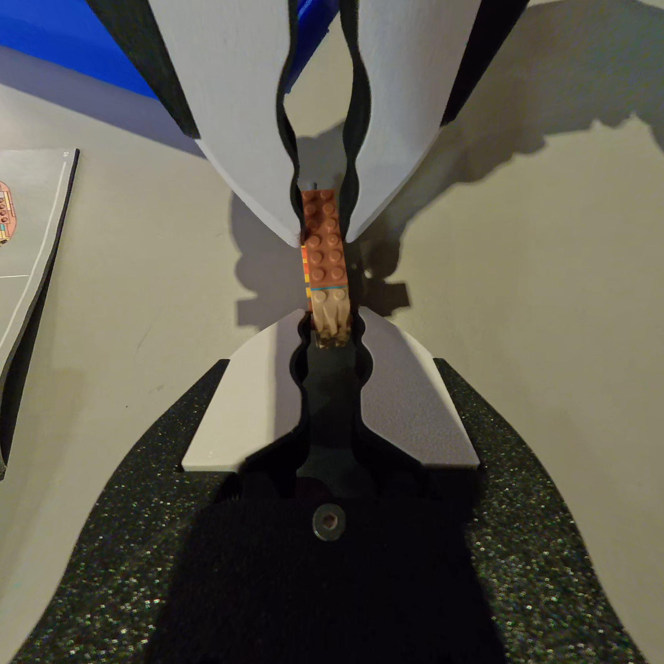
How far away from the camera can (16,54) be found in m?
0.207

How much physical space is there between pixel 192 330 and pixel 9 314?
9.2 centimetres

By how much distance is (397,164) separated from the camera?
3.43 inches

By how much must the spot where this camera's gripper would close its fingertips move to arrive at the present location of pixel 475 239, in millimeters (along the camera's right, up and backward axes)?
(91, 49, -31)

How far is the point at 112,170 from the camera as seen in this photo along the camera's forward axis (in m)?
0.181

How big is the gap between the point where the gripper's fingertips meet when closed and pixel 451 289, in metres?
0.076

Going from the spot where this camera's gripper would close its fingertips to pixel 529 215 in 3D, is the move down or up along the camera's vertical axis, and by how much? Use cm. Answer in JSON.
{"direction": "up", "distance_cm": 6.7}

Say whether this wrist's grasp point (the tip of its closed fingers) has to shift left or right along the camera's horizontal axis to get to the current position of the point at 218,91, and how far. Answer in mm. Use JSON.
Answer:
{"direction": "left", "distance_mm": 26}

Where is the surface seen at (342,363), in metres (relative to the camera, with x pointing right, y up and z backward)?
(0.006, -0.017, -0.150)

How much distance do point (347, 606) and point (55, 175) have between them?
0.861 feet

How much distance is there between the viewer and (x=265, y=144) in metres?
0.077

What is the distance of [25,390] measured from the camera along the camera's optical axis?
140 mm

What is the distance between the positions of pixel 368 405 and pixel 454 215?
0.156m

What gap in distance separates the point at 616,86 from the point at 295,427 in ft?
1.158

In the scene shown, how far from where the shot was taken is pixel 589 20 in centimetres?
24.4

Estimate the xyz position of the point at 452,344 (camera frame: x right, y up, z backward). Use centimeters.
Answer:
(6.7, -0.7, -15.5)

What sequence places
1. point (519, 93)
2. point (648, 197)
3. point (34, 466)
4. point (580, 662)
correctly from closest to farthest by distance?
point (580, 662)
point (34, 466)
point (648, 197)
point (519, 93)

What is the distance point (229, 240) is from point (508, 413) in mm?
184

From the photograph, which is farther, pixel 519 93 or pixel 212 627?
pixel 519 93

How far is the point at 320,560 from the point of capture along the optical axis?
0.045 m

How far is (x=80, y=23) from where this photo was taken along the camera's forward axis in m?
0.162

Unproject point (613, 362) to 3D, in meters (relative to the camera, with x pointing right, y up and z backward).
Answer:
(0.156, -0.017, -0.155)

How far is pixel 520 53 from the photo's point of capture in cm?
22.8

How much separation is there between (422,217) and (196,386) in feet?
0.538

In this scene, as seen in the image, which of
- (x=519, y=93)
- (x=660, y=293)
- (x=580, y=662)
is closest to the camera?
(x=580, y=662)

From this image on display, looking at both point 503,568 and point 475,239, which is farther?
point 475,239
